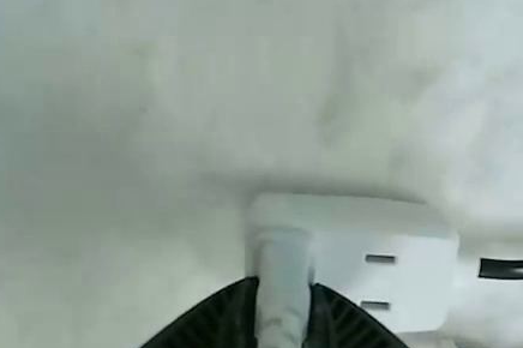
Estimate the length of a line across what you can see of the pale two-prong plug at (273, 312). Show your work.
Actual size ≈ 1.2 cm
Opposite edges: (255, 312), (308, 312)
Size in the image = 308 - 255 = 53 px
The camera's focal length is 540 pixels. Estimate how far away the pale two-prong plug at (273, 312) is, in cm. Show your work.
Distance = focal length × actual size / size in the image = 540 × 1.2 / 53 = 12.2 cm
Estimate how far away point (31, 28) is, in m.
0.13
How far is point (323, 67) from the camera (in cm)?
13.3
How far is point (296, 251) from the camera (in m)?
0.13
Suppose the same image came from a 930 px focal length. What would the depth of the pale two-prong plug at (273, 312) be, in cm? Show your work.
Distance = focal length × actual size / size in the image = 930 × 1.2 / 53 = 21.1 cm
